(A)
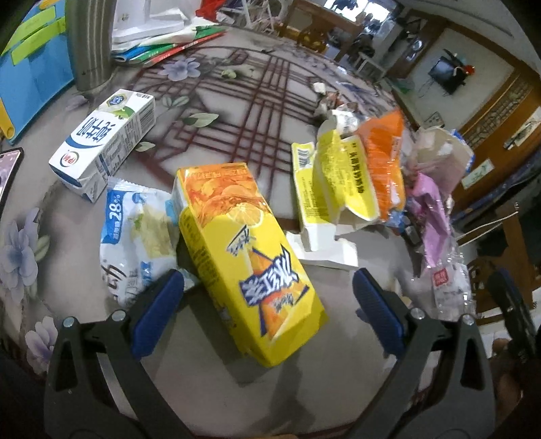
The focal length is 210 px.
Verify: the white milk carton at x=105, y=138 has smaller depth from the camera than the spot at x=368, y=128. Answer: Yes
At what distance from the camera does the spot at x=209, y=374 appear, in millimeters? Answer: Close to 109 millimeters.
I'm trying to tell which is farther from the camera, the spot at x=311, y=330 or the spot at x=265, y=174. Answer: My answer is the spot at x=265, y=174.
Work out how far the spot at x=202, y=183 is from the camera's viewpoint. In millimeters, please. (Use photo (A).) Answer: Close to 125 millimeters.
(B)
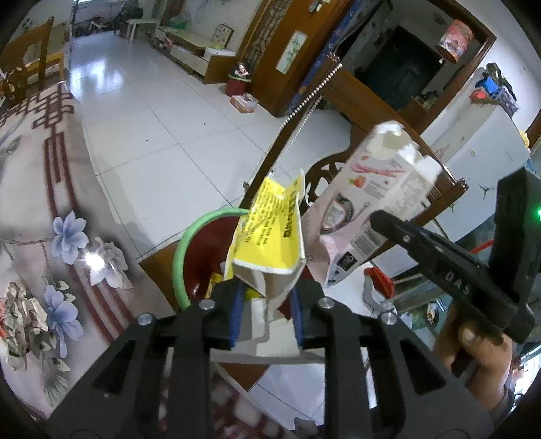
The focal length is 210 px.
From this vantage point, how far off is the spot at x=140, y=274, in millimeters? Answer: That's 192 millimeters.
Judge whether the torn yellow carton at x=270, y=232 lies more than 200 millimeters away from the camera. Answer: No
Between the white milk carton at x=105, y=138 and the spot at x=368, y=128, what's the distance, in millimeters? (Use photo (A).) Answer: Roughly 241 millimeters.
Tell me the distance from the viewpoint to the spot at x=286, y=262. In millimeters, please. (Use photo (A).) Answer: 128 millimeters or so.
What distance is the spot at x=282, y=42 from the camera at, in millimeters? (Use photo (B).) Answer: About 1548 millimeters.
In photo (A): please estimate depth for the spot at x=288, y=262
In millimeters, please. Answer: 129 millimeters or so.
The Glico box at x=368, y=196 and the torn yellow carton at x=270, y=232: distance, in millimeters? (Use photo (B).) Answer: My estimate is 88 millimeters.
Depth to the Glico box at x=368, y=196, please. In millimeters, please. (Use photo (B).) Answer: Somewhere near 147 millimeters.
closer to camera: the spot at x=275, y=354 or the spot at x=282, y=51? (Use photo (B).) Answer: The spot at x=275, y=354, I think.
